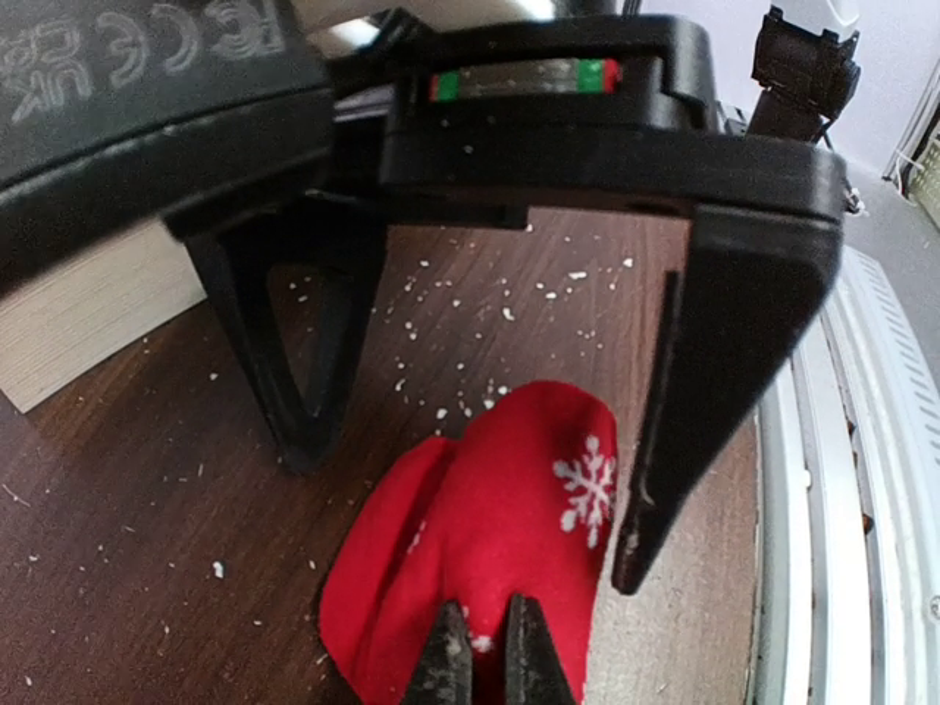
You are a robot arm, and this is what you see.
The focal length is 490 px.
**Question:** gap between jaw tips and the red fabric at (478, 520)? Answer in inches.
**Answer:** 0.9

